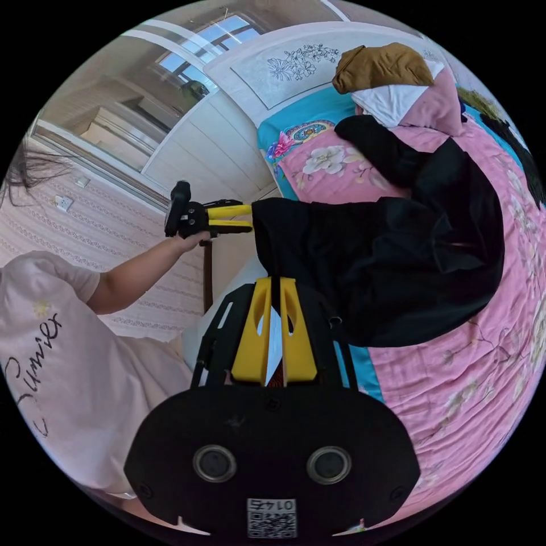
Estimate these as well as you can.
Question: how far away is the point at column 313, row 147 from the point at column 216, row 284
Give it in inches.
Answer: 54.3in

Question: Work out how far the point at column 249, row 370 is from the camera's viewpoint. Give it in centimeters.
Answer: 6.0cm

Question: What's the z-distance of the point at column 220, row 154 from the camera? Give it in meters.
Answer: 0.918m

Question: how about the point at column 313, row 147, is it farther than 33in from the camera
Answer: Nope

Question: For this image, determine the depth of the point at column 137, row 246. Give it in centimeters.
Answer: 92.6cm

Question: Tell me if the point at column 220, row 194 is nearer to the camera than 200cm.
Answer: Yep

